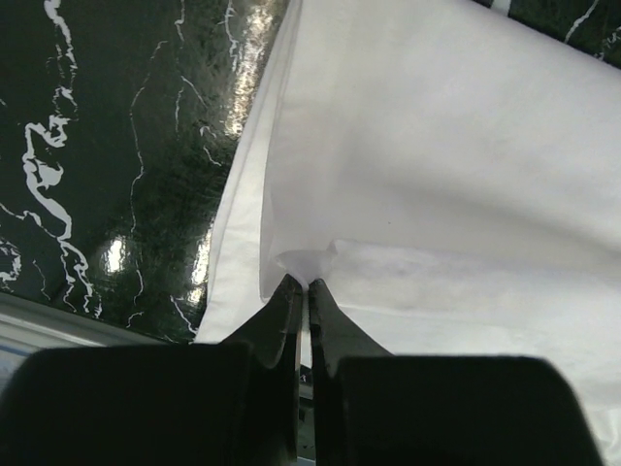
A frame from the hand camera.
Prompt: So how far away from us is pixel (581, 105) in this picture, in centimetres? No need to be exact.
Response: About 16 cm.

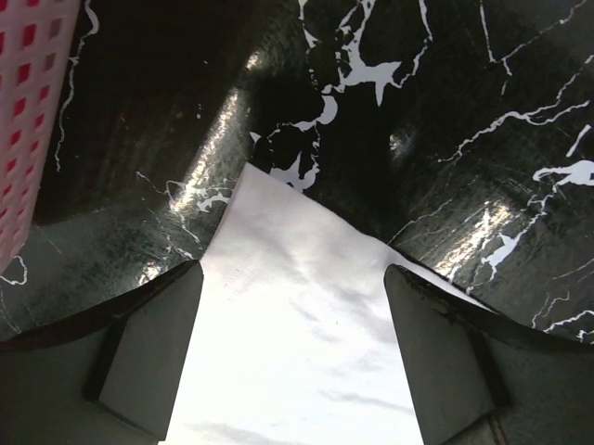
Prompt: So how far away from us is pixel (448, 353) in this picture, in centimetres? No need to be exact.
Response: About 9 cm.

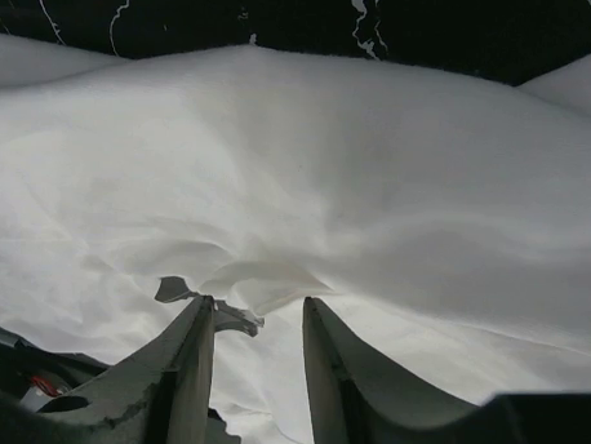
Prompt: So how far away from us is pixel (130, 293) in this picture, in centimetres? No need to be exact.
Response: About 30 cm.

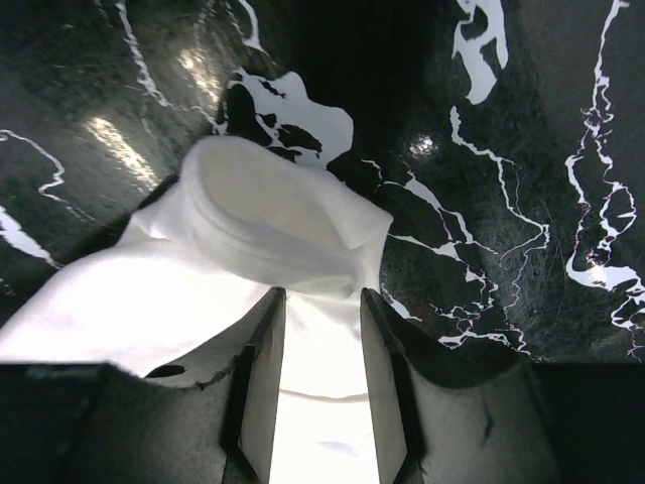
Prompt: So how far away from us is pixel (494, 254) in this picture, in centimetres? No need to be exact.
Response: About 16 cm.

